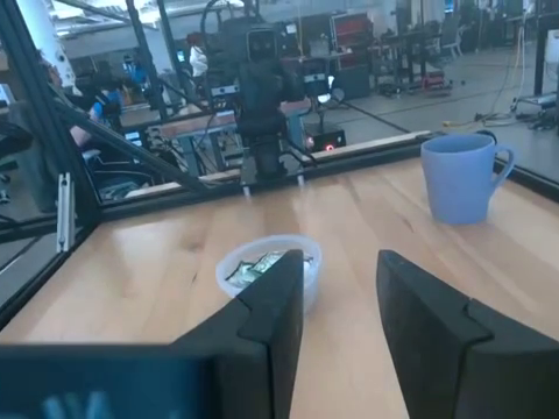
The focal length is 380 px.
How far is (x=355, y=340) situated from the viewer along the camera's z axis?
323mm

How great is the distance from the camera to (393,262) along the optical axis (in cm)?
9.1

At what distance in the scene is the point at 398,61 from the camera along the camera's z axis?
4.160m

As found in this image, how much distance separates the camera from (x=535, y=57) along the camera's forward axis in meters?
3.484

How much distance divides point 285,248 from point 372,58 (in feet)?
13.854

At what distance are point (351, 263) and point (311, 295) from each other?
94 mm

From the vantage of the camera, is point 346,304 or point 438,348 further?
point 346,304

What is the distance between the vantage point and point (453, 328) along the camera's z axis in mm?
61

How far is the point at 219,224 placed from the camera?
2.102 feet

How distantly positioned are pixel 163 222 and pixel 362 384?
1.679 ft

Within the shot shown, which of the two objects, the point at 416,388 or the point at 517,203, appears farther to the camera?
the point at 517,203

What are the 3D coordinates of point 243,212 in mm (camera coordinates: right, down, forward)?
(-60, 5, 665)

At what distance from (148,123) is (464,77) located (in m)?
3.734

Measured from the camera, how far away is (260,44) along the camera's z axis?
55.8 cm

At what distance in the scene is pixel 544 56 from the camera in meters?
3.320

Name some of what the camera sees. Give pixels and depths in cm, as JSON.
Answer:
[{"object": "handle", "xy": [509, 164], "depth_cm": 46.0}]

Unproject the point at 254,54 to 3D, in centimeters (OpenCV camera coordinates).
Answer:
(-3.6, -22.9, 56.0)

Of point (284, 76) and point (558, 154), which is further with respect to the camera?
point (558, 154)
